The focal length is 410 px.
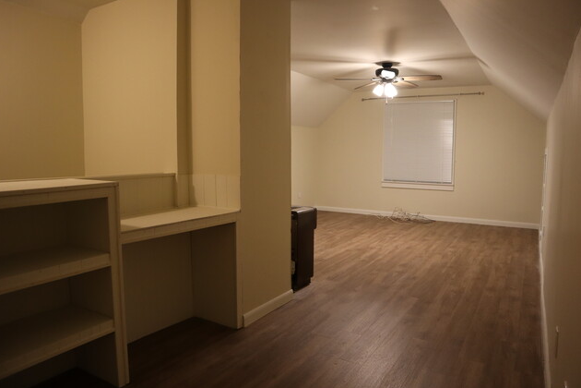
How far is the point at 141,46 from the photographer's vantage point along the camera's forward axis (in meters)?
3.15

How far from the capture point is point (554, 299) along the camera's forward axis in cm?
215

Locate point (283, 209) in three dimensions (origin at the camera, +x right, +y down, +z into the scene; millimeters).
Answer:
(-57, 126, 3376)

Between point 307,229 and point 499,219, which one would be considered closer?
point 307,229

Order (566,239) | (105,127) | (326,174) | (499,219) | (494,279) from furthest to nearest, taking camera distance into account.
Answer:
(326,174), (499,219), (494,279), (105,127), (566,239)

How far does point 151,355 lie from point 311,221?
6.43 feet

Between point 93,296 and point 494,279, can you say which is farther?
point 494,279

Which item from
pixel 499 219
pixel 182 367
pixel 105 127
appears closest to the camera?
pixel 182 367

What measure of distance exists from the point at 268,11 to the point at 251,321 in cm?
232

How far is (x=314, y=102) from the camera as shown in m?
7.44

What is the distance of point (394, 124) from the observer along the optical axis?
7.81m

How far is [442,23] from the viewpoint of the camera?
12.1ft

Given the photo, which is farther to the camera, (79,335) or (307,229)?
(307,229)

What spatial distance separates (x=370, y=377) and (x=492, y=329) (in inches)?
47.4

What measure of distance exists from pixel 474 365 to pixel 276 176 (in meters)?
1.88

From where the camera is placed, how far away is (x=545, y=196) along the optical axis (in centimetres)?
445

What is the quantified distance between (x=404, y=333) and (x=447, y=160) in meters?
5.17

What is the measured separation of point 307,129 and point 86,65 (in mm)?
5236

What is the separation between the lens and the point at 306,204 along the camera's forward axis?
858 cm

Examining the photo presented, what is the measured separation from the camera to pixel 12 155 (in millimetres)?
3350

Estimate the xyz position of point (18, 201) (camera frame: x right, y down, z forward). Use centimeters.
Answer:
(-117, 3, 176)

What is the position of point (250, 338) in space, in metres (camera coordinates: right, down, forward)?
(-0.28, 1.00, 2.82)

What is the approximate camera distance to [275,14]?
3122 mm
